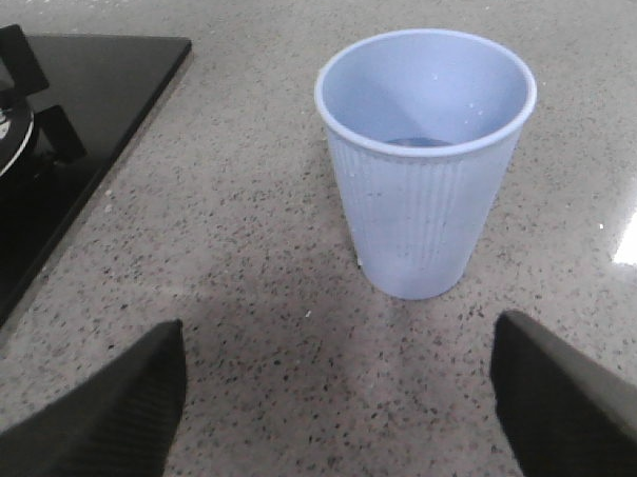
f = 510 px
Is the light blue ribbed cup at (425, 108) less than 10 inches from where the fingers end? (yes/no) yes
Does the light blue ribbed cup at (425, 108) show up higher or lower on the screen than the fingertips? higher
